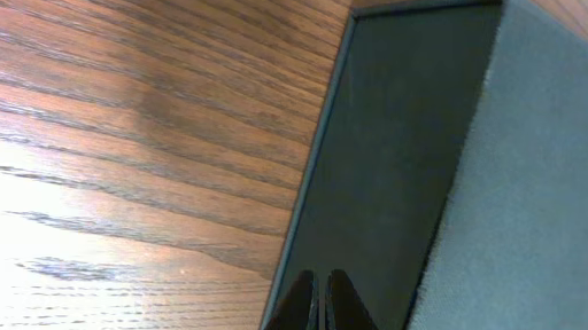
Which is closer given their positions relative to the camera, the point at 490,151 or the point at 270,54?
the point at 490,151

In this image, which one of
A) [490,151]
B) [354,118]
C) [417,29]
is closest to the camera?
[490,151]

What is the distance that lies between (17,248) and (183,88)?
0.08 metres

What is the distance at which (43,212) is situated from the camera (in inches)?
5.49

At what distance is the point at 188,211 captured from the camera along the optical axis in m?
0.16

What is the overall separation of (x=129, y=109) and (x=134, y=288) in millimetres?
75

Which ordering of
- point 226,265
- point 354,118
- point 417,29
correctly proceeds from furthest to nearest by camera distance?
point 226,265, point 354,118, point 417,29

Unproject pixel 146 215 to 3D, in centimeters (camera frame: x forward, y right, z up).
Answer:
(15.5, -5.9, -2.1)

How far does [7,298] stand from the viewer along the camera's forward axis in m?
0.14

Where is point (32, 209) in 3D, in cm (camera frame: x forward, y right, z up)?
(13.8, -9.2, -1.6)

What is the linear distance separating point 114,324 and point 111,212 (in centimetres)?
5.1

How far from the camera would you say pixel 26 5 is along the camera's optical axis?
0.12 meters

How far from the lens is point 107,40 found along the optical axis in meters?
0.13

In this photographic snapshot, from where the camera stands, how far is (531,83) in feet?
0.36

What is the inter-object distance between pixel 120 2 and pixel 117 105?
0.118 feet

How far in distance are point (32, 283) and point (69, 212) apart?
0.099ft

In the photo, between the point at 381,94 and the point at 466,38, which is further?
the point at 381,94

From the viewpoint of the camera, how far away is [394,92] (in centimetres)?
13.7

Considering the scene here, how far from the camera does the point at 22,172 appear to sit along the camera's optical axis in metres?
0.13

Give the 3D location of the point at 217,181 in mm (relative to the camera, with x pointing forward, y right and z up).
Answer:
(164, -33, -7)

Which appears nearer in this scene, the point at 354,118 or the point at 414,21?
the point at 414,21

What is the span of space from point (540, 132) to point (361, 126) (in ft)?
0.21

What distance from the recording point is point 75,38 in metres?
0.13
